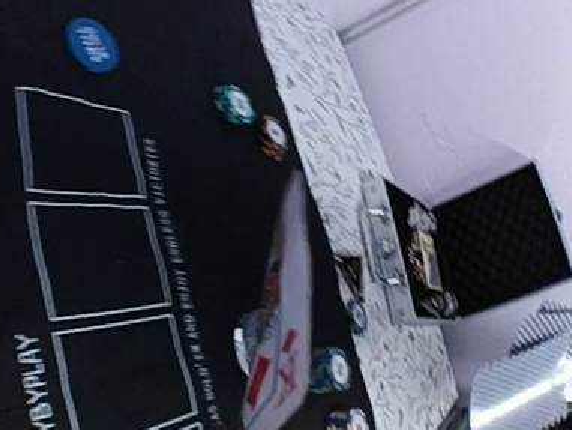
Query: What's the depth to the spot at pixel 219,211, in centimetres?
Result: 42.0 centimetres
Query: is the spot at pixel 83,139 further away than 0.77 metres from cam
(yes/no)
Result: no
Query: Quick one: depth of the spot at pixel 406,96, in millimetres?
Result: 908 millimetres
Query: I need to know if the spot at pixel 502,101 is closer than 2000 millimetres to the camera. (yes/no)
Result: yes
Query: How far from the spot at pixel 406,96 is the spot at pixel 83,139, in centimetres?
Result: 70.7 centimetres
